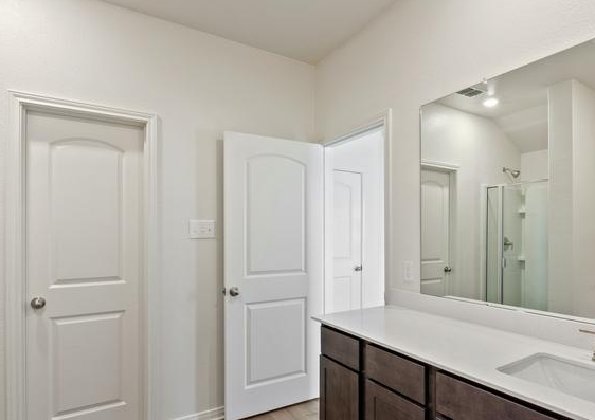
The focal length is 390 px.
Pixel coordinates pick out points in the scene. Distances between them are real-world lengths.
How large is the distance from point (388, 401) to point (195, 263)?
1.70 m

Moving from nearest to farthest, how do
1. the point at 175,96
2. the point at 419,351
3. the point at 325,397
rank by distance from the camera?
1. the point at 419,351
2. the point at 325,397
3. the point at 175,96

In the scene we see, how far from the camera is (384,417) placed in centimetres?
149

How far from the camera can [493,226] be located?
5.79 ft

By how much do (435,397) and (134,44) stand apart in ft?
8.77

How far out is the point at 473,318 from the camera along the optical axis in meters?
1.76

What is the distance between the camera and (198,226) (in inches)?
110

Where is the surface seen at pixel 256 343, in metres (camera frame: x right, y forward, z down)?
(-0.27, 2.76, 0.97)

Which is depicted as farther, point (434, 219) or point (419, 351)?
point (434, 219)

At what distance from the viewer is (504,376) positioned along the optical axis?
110 cm

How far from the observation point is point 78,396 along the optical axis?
2.47m

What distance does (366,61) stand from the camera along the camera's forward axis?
8.70 ft

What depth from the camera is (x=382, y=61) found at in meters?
2.50

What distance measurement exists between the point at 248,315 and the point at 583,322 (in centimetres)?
205

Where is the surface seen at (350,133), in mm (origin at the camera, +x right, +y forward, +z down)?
(407, 2783, -532)

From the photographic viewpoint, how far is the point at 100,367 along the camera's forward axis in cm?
253

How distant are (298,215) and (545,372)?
199cm

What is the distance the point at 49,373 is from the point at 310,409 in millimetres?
1669

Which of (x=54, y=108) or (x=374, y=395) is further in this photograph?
(x=54, y=108)

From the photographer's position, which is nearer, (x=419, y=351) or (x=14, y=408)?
(x=419, y=351)

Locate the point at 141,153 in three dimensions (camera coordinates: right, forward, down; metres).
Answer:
(-0.99, 2.73, -0.35)

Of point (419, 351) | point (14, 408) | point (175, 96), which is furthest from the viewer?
point (175, 96)

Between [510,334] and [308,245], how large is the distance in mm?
1697
